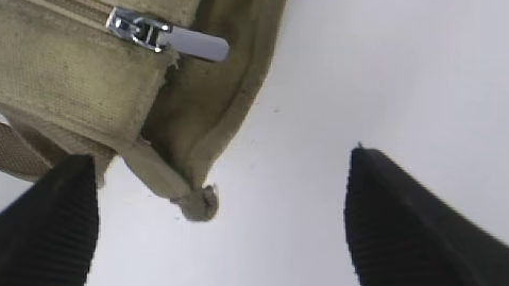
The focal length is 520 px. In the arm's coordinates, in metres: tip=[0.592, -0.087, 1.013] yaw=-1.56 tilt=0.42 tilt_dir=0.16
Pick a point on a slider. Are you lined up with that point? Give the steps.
Slider: pixel (139, 28)
Spot straight below the gripper: (238, 119)
Offset right in the image ≈ -0.031 m
Offset up in the image ≈ 0.044 m
Image right, in the arm's axes = (cos(yaw), sin(yaw)) = (cos(-1.56), sin(-1.56)) = (0.011, -1.000)
Image up, in the arm's axes = (-sin(yaw), cos(yaw)) = (1.000, 0.011)
Move = offset right × image right + offset up × image up = -0.031 × (0.011, -1.000) + 0.044 × (1.000, 0.011) = (0.044, 0.031) m
Target = tip + move = (0.592, -0.087) + (0.044, 0.031) = (0.636, -0.056) m
Distance to move = √(0.044² + 0.031²) = 0.054 m
Lined up (within 0.02 m)? 0.054 ≥ 0.02, so no
